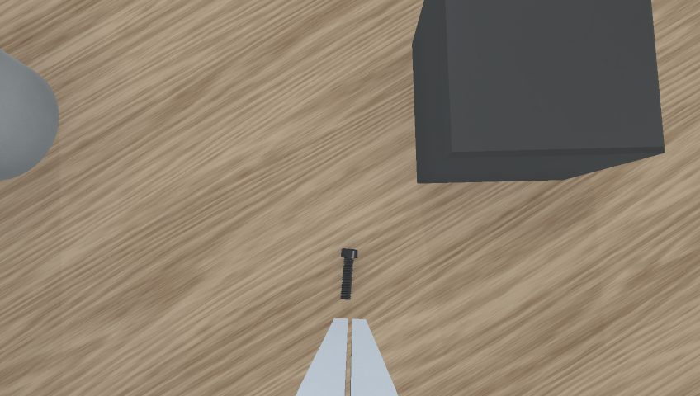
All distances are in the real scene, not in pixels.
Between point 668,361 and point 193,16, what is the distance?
22.3 cm

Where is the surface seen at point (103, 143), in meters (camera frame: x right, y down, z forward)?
(-0.096, -0.021, 0.164)

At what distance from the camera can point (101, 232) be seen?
16.0 centimetres

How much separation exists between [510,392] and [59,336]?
16.9cm

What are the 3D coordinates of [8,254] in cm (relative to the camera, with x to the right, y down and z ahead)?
(-13.1, 2.2, 16.0)

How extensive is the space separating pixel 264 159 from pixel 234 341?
69 millimetres

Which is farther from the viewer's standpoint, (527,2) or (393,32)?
(393,32)

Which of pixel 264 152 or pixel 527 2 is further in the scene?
pixel 264 152

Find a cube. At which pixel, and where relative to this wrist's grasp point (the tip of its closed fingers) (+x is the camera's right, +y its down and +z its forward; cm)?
[533,88], offset (4.7, -6.4, 0.3)

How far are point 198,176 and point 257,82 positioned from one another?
0.043 metres

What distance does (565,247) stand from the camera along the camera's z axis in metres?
0.156

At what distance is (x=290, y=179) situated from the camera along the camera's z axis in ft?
0.527

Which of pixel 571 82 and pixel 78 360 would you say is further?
pixel 78 360

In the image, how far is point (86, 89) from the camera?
16.6 cm

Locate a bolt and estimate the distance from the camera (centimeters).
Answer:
(347, 271), 15.3 centimeters

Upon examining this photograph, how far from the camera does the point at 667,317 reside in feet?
0.503

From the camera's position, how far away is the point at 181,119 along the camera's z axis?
0.164 m

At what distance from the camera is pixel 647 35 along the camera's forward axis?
0.106m

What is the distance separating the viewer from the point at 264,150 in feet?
0.531
